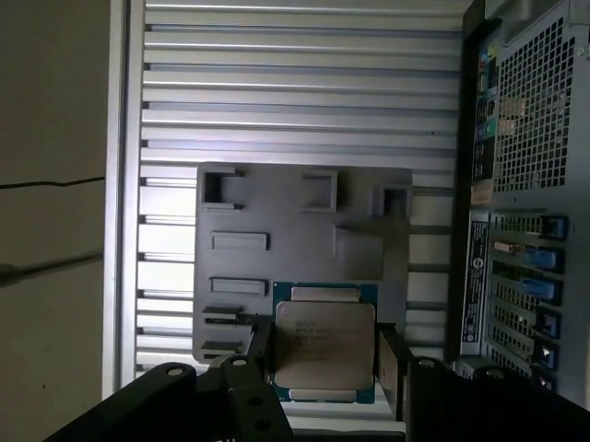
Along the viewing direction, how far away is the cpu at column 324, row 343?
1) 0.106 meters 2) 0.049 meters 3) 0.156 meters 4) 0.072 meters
3)
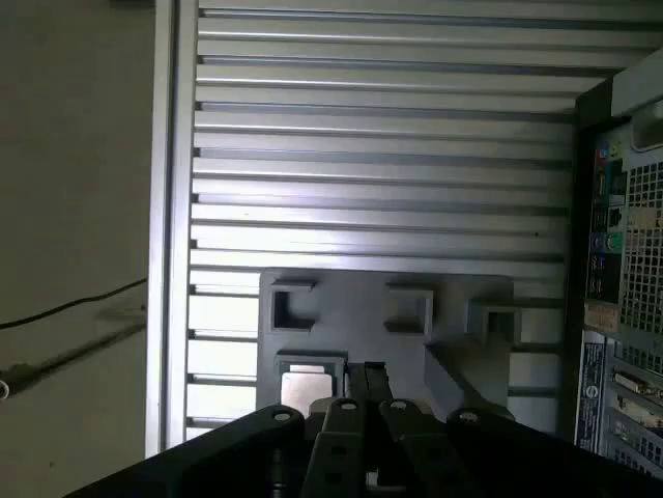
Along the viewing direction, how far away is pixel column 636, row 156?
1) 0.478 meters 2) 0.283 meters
2)
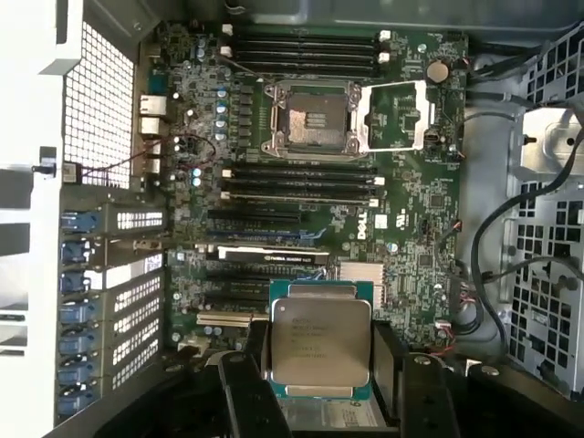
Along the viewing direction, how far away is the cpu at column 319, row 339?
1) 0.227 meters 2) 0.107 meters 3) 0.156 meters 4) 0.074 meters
3)
